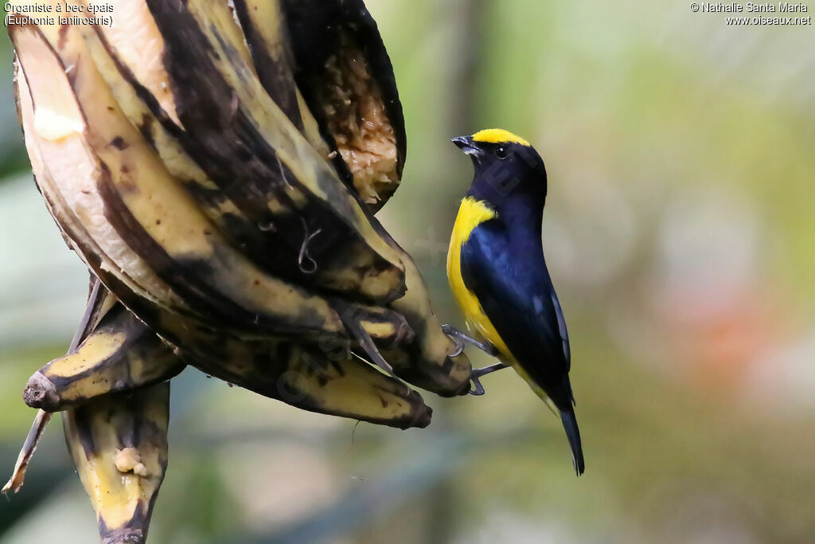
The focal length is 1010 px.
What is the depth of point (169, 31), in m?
0.168
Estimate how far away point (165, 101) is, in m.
0.168
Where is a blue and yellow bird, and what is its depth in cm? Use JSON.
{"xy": [510, 273], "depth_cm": 30.3}
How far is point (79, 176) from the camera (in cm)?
16.9
